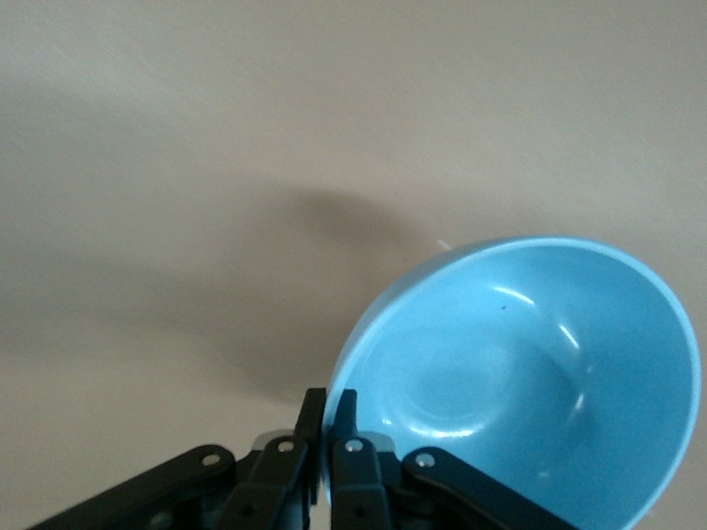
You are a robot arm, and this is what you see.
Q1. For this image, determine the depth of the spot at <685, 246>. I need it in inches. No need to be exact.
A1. Depth: 11 inches.

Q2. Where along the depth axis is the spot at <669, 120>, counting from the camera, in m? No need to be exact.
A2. About 0.25 meters.

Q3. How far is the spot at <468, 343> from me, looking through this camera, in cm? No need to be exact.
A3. Roughly 17 centimeters.

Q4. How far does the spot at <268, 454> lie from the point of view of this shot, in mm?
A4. Approximately 118 millimeters.

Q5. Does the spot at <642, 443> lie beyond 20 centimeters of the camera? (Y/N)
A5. N

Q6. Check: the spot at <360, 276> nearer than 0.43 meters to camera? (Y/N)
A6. Y

